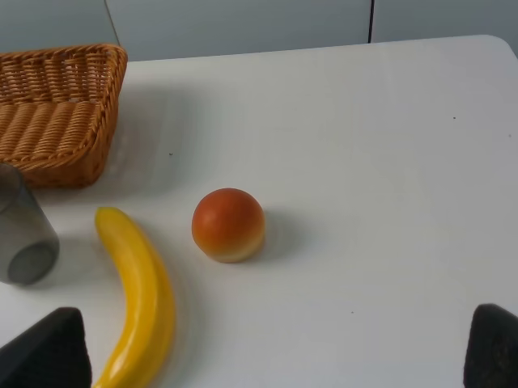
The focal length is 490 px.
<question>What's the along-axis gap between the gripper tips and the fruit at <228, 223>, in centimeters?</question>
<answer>27.4 cm</answer>
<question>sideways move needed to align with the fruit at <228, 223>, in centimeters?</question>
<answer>Left: 2.1 cm</answer>
